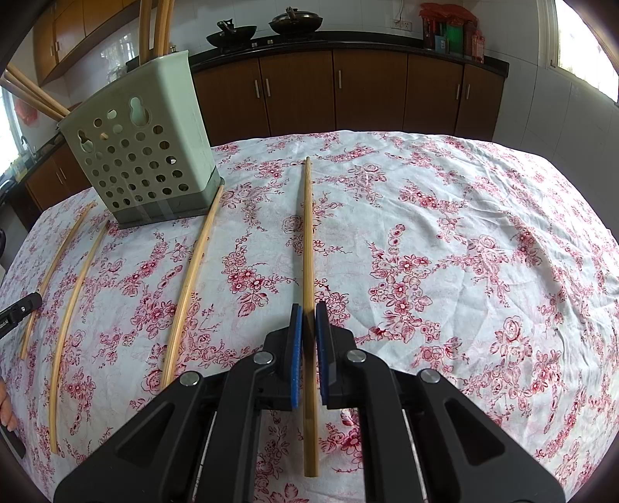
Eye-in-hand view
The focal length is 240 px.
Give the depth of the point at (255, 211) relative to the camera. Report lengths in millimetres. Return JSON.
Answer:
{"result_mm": 192}
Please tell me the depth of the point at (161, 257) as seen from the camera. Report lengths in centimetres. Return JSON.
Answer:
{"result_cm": 16.6}
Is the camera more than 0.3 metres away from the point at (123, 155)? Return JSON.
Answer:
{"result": false}
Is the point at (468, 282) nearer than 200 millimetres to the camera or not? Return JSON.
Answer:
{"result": true}
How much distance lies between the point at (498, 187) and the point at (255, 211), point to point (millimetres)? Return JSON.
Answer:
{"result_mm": 266}
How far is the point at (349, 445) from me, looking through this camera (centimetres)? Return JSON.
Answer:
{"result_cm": 8.1}
